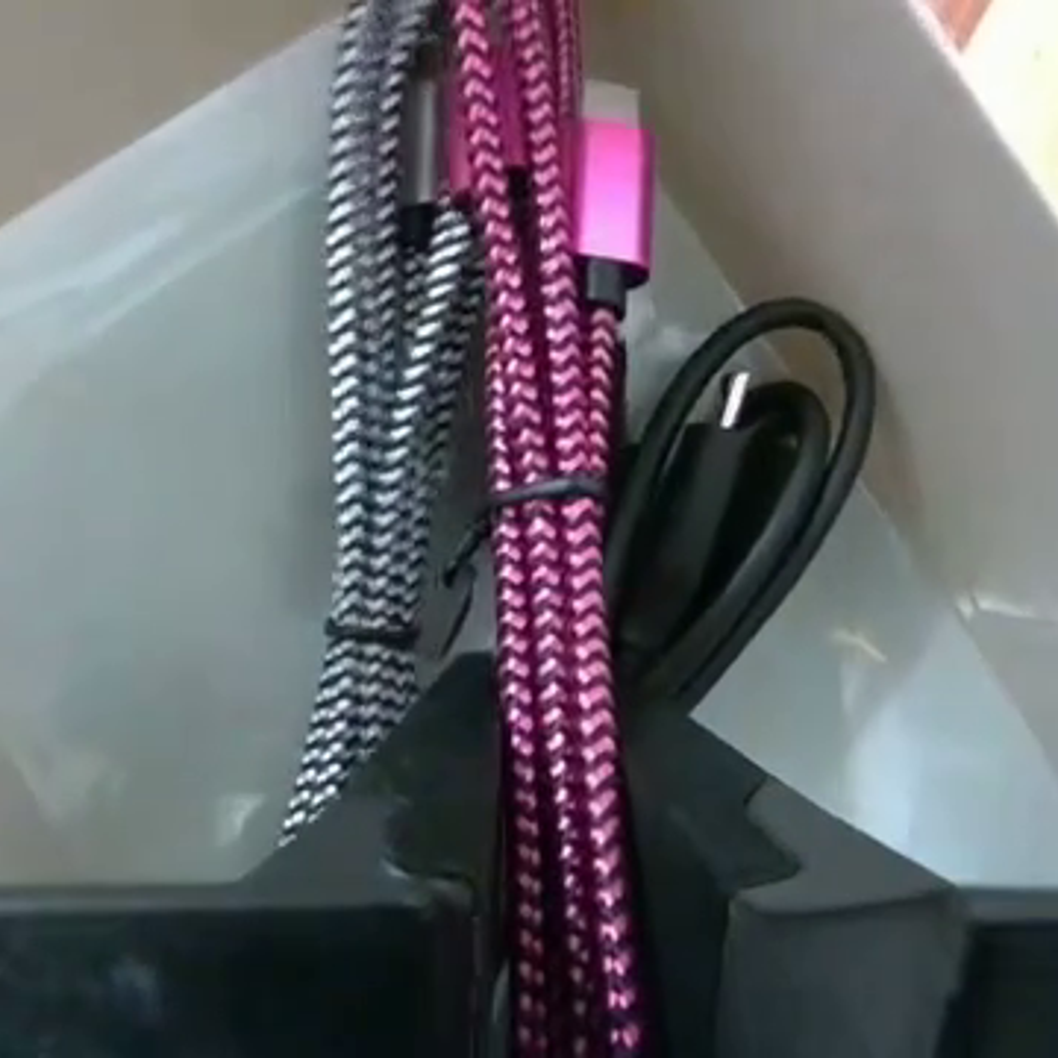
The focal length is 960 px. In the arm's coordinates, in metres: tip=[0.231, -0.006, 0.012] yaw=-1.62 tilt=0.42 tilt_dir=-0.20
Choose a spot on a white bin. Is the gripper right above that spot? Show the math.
White bin: at (1053, 680)
Spot straight below the gripper: (528, 681)
Offset right in the picture ≈ 0.072 m
Offset up in the picture ≈ 0.000 m
Picture right, in the arm's axes = (cos(yaw), sin(yaw)) = (cos(-1.62), sin(-1.62)) = (-0.049, -0.999)
Picture up, in the arm's axes = (-sin(yaw), cos(yaw)) = (0.999, -0.049)
Move = offset right · picture right + offset up · picture up = 0.072 · (-0.049, -0.999) + 0.000 · (0.999, -0.049) = (-0.004, -0.072) m
Goal = tip + move = (0.231, -0.006) + (-0.004, -0.072) = (0.227, -0.078) m
Length of the move = √((-0.004)² + (-0.072)²) = 0.072 m
Lined up (within 0.02 m)? 0.072 ≥ 0.02, so no
